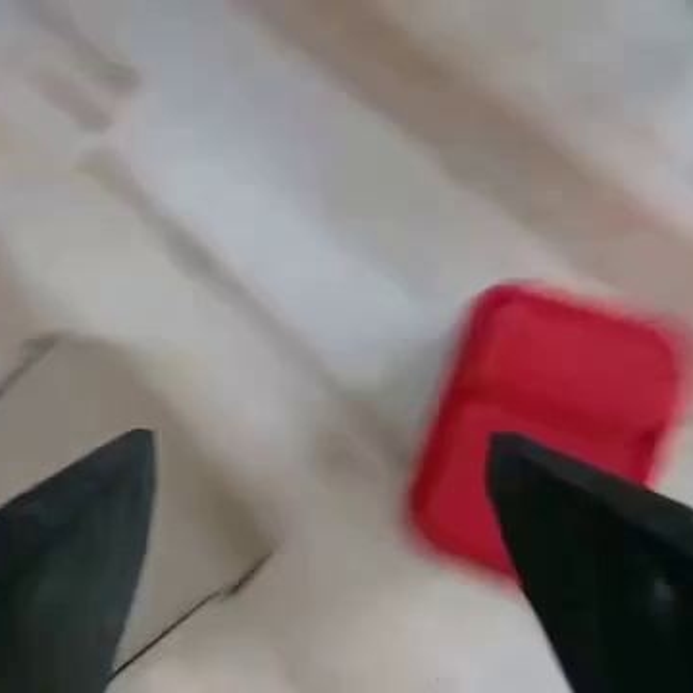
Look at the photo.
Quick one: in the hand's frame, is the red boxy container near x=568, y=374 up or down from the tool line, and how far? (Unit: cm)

0.3 up

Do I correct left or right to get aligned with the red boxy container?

right

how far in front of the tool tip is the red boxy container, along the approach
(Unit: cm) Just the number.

2.9

